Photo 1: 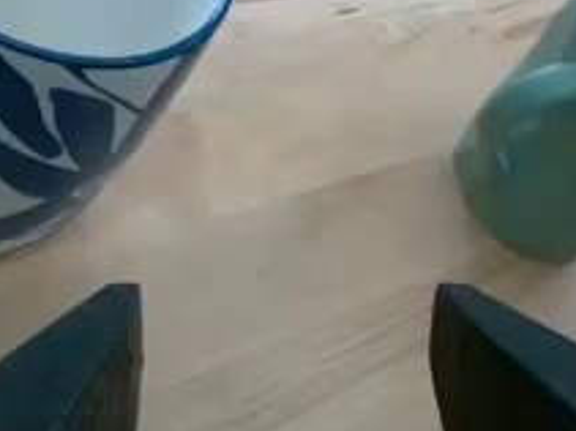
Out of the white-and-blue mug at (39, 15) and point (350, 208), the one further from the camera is point (350, 208).
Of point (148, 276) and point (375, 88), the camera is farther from point (375, 88).
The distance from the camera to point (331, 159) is 0.34m.
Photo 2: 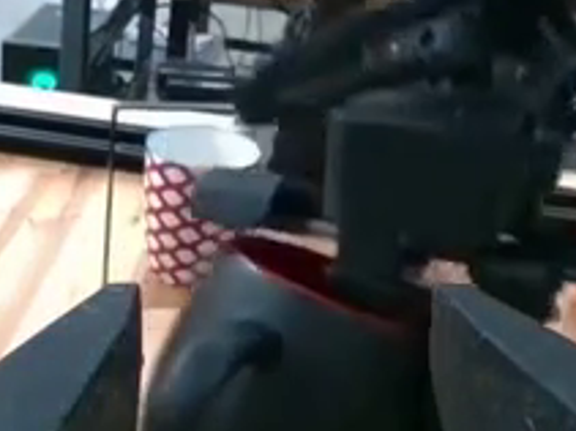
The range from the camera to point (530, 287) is 0.29m.
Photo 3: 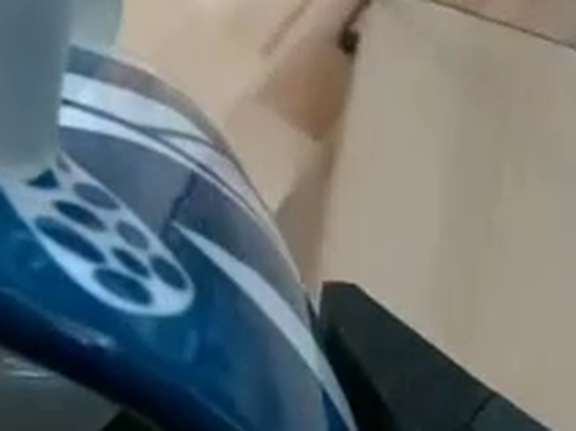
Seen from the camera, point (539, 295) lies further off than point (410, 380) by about 0.29m.
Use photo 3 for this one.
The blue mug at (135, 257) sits 0.07m from the camera.
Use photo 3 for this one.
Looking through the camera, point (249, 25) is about 0.43m away.
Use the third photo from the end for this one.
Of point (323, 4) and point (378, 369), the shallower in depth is point (378, 369).
